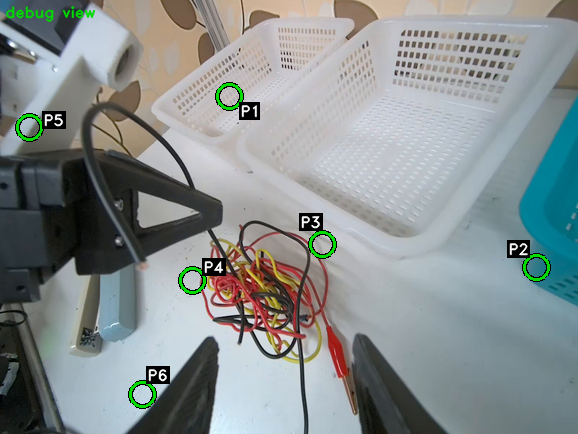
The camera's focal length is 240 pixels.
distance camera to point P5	5 inches.
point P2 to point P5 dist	15 inches.
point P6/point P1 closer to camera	Point P6.
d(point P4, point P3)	8 inches.
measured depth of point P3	13 inches.
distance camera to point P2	9 inches.
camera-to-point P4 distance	14 inches.
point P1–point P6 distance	21 inches.
